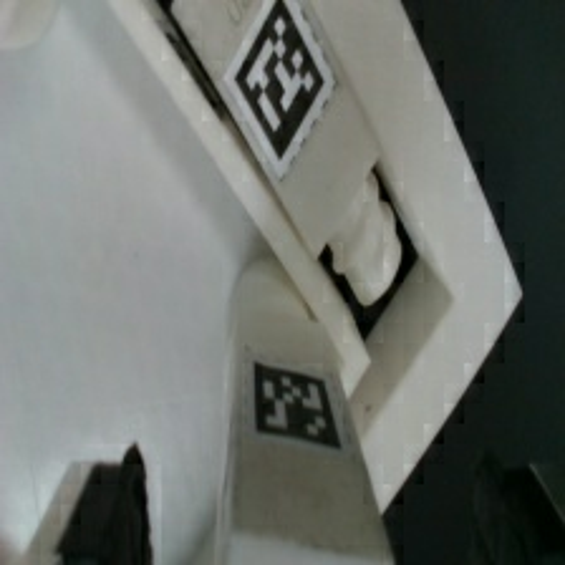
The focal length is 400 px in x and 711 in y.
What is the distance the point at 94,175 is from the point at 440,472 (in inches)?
6.35

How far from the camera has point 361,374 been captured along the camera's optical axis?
5.64 inches

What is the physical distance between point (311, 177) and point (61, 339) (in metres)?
0.099

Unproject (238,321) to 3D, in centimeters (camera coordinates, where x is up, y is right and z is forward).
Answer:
(-0.8, -1.5, 12.8)

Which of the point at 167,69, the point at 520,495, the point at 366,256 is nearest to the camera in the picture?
the point at 520,495

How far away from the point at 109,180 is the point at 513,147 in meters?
0.155

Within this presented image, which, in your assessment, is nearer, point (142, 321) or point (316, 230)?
point (316, 230)

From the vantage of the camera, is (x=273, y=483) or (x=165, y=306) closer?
(x=273, y=483)

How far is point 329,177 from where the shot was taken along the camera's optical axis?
12.8 centimetres

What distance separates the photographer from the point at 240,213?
5.87 inches

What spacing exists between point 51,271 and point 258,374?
8.9 cm

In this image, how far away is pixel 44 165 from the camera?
138 millimetres

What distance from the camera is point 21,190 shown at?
138mm

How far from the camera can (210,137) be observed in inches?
4.74

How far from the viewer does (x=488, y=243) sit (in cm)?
13.9

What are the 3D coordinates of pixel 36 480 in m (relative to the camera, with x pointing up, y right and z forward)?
(-0.045, -0.099, 0.158)

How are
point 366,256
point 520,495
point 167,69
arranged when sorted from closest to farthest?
point 520,495 → point 167,69 → point 366,256

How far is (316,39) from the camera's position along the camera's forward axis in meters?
0.120

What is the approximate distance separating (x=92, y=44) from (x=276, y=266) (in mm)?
75

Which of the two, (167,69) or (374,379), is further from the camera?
(374,379)

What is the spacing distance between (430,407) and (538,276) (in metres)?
0.066

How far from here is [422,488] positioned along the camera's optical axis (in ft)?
0.606

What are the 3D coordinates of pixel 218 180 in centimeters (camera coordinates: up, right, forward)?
(2.0, -2.5, 14.6)
